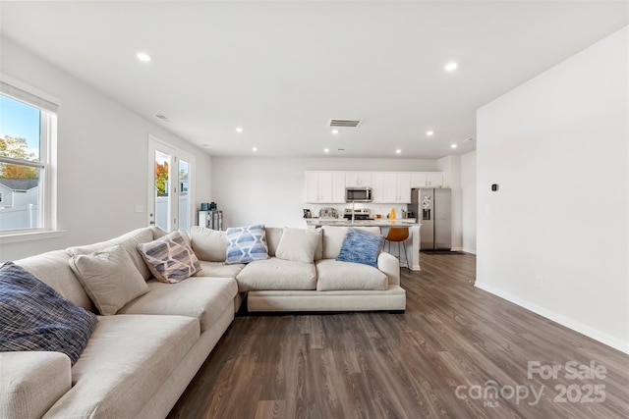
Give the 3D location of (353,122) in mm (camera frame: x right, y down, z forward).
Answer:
(643, -1448, 4152)

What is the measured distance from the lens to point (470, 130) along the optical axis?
4551 mm

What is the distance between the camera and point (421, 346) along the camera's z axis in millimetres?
2105

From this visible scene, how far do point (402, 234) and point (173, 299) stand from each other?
11.7ft

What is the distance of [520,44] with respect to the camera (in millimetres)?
2199

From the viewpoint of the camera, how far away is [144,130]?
4062mm

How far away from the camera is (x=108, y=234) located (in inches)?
130

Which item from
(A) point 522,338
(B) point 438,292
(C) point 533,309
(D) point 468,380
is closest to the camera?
(D) point 468,380

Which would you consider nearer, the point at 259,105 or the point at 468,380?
the point at 468,380

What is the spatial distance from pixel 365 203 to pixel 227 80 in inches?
202

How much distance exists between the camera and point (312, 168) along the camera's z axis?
23.5 feet

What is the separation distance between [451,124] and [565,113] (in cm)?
184

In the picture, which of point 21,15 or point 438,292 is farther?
point 438,292

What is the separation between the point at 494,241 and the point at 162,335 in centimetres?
381

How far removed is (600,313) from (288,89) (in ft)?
12.4

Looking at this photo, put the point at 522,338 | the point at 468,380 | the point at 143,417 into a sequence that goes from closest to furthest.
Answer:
the point at 143,417 → the point at 468,380 → the point at 522,338

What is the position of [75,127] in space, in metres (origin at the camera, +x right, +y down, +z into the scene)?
(-2.67, -0.92, 2.80)

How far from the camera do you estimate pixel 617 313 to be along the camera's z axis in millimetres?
2096

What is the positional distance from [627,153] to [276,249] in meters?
3.42

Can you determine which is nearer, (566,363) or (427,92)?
(566,363)

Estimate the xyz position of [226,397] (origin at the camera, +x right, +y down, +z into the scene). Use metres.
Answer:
(-0.54, 1.16, 1.54)

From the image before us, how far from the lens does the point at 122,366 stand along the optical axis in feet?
3.63

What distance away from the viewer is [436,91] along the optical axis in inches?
121
